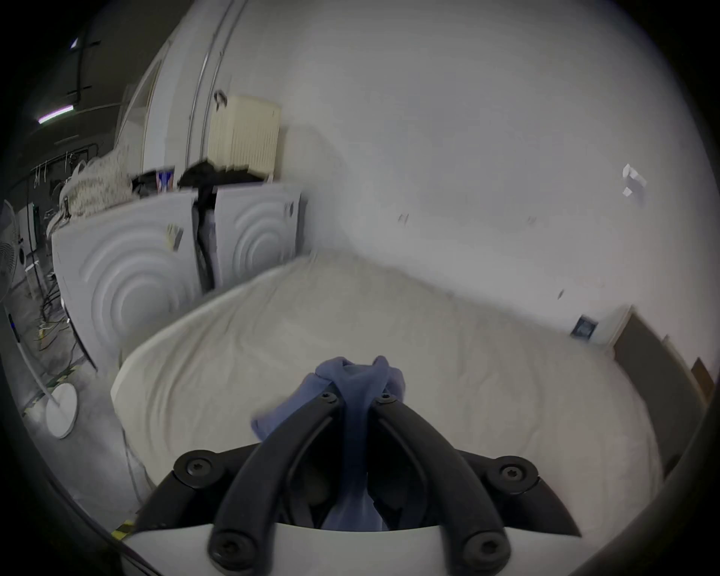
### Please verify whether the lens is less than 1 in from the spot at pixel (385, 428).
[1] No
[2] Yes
1

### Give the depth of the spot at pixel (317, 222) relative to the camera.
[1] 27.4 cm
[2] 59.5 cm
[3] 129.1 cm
3

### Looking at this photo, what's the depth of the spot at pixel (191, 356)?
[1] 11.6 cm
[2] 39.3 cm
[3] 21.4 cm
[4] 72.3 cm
2

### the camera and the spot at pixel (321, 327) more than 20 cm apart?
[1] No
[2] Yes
2

